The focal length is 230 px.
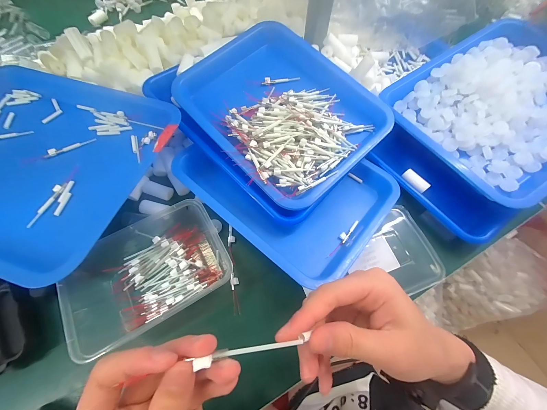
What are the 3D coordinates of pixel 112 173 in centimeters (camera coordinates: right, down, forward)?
(-21.6, -4.2, 30.9)

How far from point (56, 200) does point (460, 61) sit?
64.5cm

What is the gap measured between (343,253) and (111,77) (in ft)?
1.465

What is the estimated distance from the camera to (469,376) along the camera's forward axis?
16.9cm

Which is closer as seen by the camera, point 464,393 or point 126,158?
point 464,393

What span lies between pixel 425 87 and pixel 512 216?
0.241 meters

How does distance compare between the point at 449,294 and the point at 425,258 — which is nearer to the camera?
the point at 425,258

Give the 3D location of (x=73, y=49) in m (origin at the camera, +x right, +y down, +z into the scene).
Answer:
(-0.323, -0.251, 0.373)

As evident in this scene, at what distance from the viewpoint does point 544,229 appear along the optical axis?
0.765 metres

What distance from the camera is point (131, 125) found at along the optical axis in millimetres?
345

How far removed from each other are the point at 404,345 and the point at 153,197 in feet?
1.147

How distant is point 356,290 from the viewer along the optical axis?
15.1cm

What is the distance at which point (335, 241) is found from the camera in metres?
0.312

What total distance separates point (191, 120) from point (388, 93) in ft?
1.059

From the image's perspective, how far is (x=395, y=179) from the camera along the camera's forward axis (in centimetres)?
34.8

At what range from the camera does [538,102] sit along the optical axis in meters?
0.371

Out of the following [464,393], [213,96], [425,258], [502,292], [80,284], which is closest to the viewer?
[464,393]

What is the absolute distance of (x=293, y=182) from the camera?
12.00 inches

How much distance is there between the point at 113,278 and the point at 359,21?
2.110ft

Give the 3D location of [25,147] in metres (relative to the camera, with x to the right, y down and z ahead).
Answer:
(-0.351, -0.082, 0.326)

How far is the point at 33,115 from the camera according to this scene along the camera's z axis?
1.158 ft

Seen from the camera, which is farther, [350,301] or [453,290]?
[453,290]

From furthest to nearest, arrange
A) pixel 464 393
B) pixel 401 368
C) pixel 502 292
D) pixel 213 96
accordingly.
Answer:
pixel 502 292
pixel 213 96
pixel 464 393
pixel 401 368
